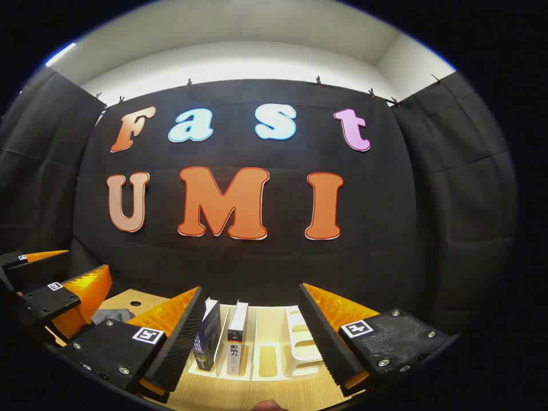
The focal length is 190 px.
Looking at this photo, what's the depth of the surface at (134, 260)? Answer: It's 643mm away.
The surface at (366, 262) and the grey schoolbag at (115, 315): which is further from the camera? Answer: The surface at (366, 262) is the farther one.
Range to the surface at (374, 178)? Answer: 717mm.
How far back is the surface at (196, 107) relative to the surface at (228, 311), as seen by the camera? Answer: The surface at (196, 107) is 258mm farther back.
What's the camera depth reading for the surface at (262, 303)? Answer: About 697mm.
Depth estimate for the surface at (305, 85), please. Answer: Somewhere near 710mm.
Please estimate how far the surface at (196, 107) lies from the grey schoolbag at (115, 315). Answer: The distance is about 1019mm.
The surface at (228, 311) to the surface at (305, 85), how far? Answer: 1072mm
